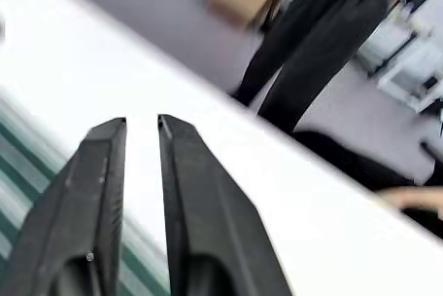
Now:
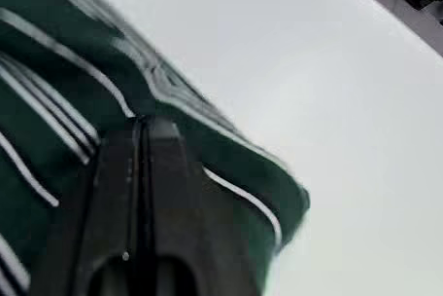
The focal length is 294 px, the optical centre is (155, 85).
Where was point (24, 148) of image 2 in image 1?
moved
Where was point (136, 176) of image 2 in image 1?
on the gripper
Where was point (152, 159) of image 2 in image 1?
on the gripper
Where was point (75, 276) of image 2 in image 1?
on the gripper
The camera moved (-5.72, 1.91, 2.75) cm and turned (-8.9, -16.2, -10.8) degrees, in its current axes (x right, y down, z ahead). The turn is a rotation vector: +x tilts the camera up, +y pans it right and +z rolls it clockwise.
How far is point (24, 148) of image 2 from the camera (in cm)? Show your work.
In image 1: it moved, so can't triangulate
Depth by eye ~ 11.1 cm
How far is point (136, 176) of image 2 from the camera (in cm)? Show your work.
In image 1: it moves with the camera, so can't triangulate
Depth by eye ~ 6.6 cm
